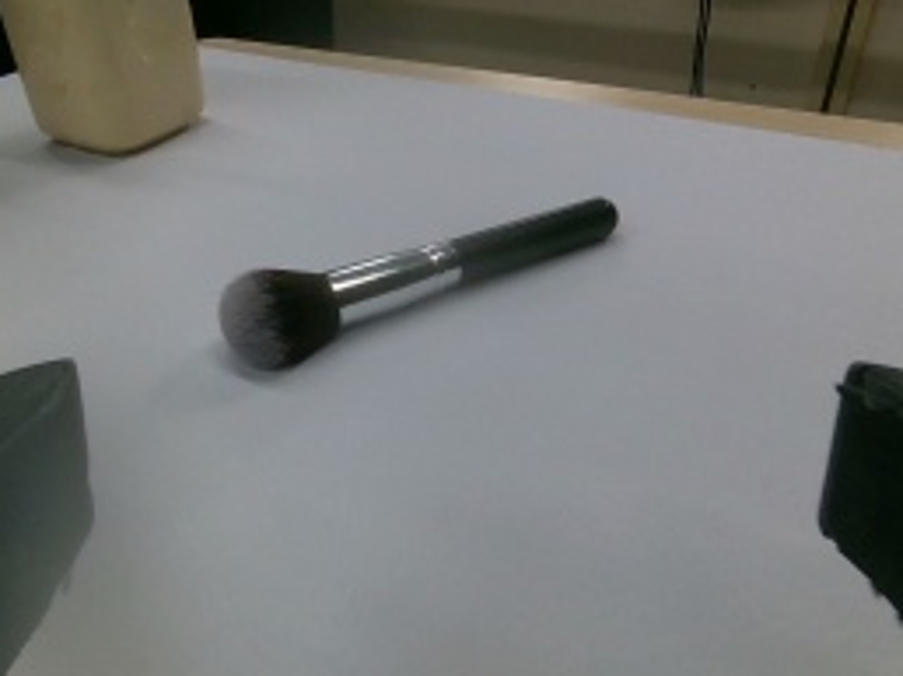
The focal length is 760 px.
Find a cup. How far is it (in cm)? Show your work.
Location: (92, 5)
Opposite edges: (15, 54), (191, 21)
Apparent span = √((191 − 15)² + (54 − 21)²) = 179 px
True span ≈ 9.6 cm
Distance = focal length × true span ÷ apparent span = 760 × 9.6 ÷ 179 = 40.8 cm
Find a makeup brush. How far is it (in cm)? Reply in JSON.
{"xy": [285, 306], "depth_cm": 25.1}
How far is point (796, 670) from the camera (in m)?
0.158
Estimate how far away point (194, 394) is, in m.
0.249
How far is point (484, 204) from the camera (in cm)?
34.8
